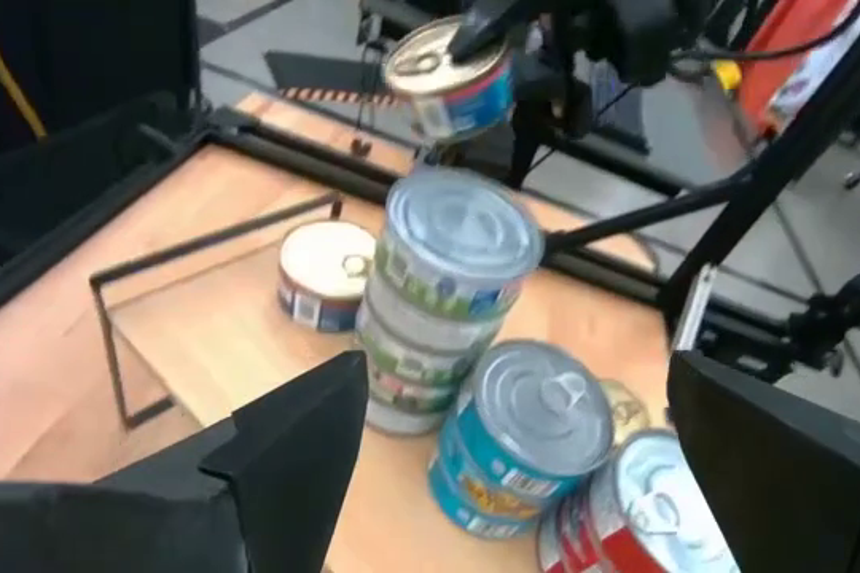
(1) need width of the top tin at pixel [537, 392]
[millimeters]
Solution: 86
(2) Tell me the width of the green-labelled tuna tin at pixel [459, 245] in the real world. [millimeters]
Solution: 77
(3) Estimate the camera's range to the top tin at pixel [537, 392]. [millimeters]
Solution: 298
